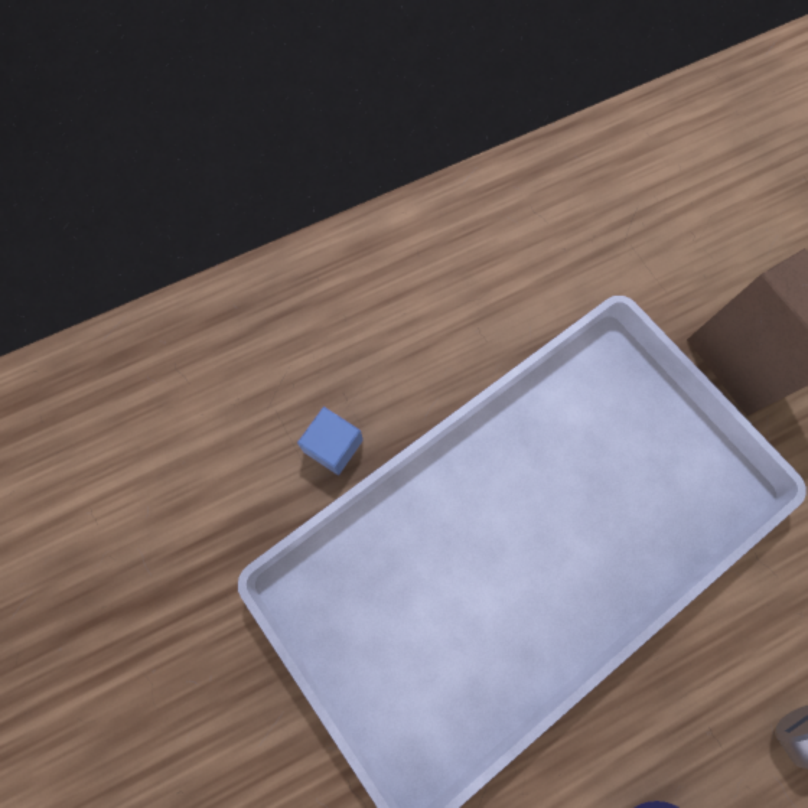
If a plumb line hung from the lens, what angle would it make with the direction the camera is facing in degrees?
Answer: approximately 17 deg
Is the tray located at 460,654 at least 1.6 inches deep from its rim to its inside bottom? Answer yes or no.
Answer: no
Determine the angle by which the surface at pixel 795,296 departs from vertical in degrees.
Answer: approximately 89 deg
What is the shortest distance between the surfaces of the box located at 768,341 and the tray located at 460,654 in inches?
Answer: approximately 0.6 inches
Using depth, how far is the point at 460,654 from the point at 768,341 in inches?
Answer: approximately 8.7 inches
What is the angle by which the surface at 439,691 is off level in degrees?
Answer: approximately 0 deg
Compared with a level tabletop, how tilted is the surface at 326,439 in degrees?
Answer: approximately 0 deg
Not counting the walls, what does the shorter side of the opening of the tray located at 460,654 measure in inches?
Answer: approximately 5.4 inches
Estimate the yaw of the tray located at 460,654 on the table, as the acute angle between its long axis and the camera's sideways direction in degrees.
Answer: approximately 37 deg
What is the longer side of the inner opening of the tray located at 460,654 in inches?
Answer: approximately 10.1 inches
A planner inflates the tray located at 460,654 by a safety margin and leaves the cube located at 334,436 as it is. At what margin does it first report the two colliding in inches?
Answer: approximately 0.6 inches
